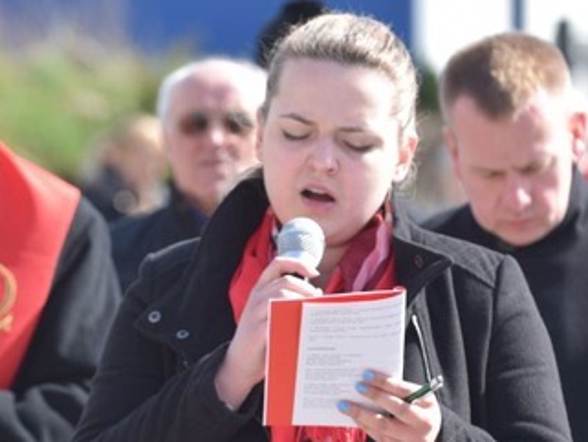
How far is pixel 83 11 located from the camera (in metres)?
62.4

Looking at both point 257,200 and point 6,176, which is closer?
point 257,200

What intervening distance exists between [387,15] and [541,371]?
54.0 meters

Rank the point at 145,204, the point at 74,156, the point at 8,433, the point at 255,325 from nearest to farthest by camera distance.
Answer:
1. the point at 255,325
2. the point at 8,433
3. the point at 145,204
4. the point at 74,156

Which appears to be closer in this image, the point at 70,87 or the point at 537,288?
the point at 537,288

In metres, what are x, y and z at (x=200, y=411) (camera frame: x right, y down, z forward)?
(-0.15, 0.31, 7.77)

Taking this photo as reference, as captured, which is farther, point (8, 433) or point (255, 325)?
point (8, 433)

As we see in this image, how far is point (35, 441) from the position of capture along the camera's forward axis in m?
10.6

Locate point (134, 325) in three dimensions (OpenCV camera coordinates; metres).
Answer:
(-0.28, 0.18, 8.38)

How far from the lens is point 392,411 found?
7416 millimetres

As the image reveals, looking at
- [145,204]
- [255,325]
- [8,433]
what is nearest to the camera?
[255,325]

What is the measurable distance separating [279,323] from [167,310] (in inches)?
36.1

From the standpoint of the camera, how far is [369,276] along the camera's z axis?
812 centimetres

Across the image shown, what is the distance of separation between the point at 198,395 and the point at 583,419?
282 centimetres

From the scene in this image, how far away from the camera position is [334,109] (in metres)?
7.96

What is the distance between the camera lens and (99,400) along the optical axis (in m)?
8.41

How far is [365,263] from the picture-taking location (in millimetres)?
8134

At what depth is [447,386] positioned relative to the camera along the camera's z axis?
26.8ft

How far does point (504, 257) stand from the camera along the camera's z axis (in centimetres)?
857

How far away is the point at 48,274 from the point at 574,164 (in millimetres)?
1225

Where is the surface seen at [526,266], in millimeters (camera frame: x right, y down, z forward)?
(518, 102, 10716)

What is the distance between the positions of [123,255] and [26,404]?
3064mm

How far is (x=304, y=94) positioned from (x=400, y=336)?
2.44 feet
